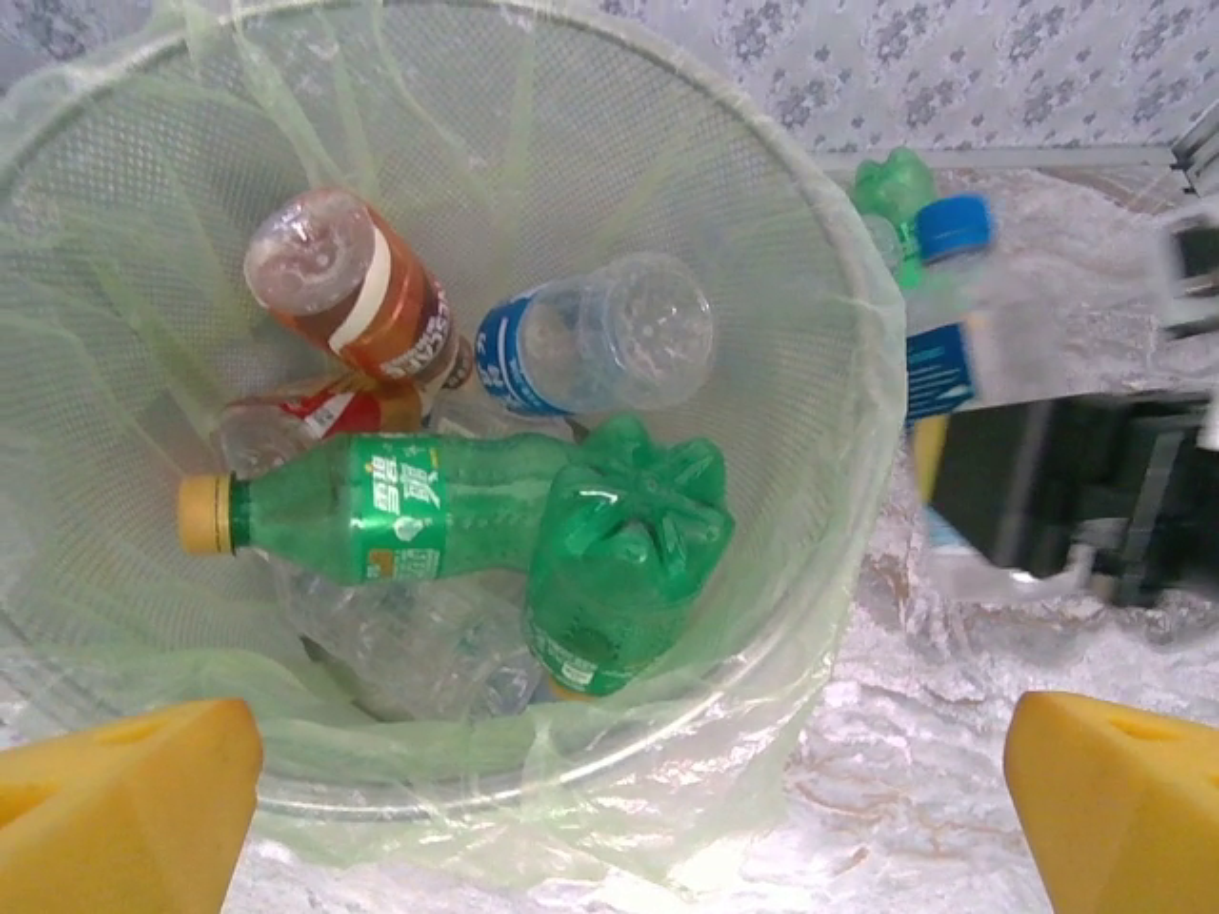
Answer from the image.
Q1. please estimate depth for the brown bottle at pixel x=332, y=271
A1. 11.2 inches

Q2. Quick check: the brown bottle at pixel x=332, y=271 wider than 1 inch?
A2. yes

